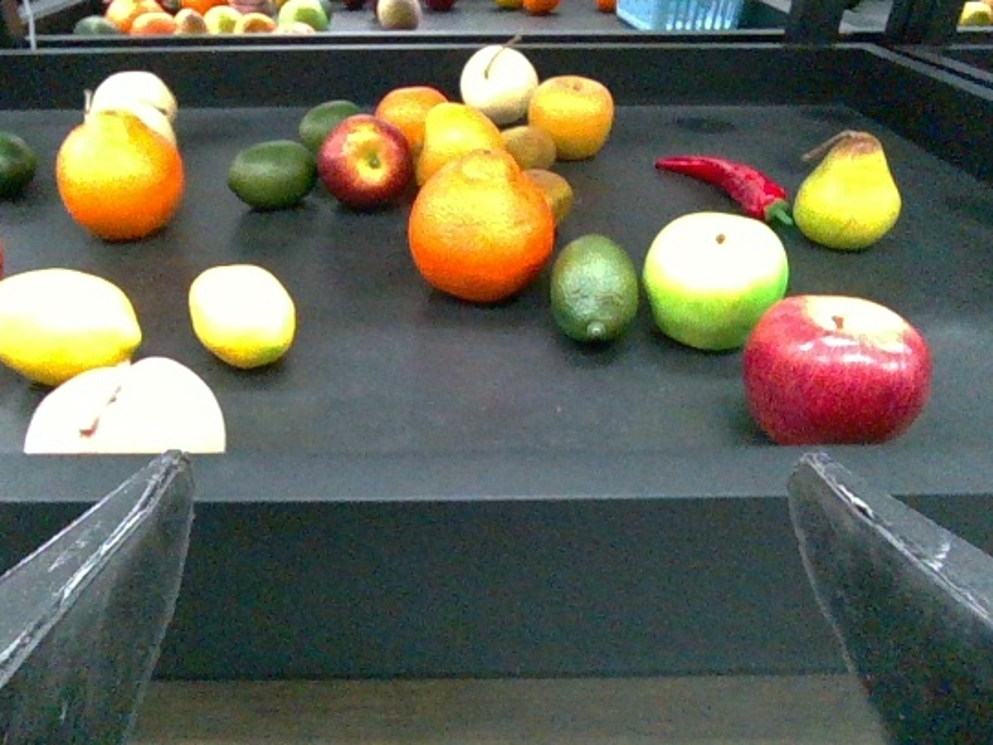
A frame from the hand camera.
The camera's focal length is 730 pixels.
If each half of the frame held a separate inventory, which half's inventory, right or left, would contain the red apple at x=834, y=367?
Right.
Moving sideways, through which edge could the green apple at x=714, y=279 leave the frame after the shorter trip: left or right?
Right.
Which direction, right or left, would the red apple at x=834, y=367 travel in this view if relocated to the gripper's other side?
Left.
